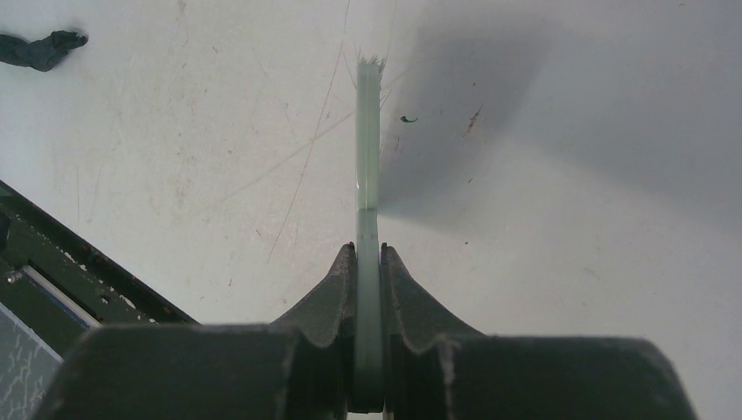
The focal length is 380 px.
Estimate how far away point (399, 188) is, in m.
0.28
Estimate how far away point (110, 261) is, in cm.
40.3
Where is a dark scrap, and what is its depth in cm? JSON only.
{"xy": [39, 54], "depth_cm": 38.6}
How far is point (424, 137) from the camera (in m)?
0.27
